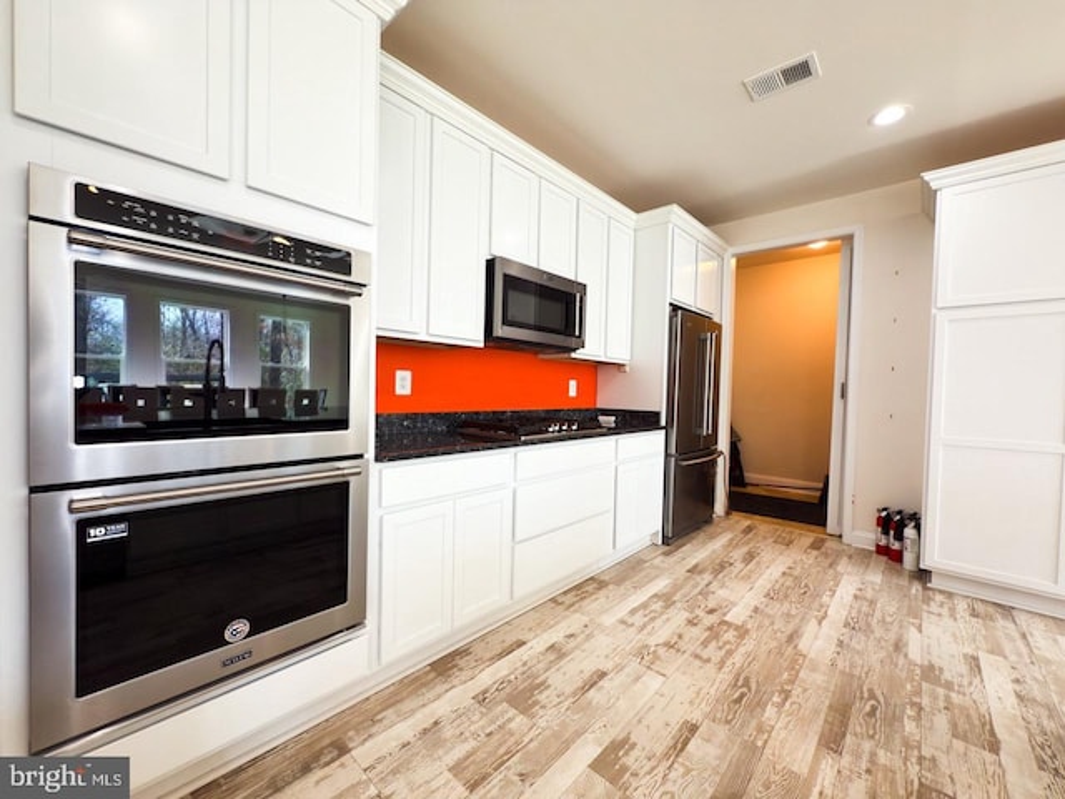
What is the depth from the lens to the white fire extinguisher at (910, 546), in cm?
300.2
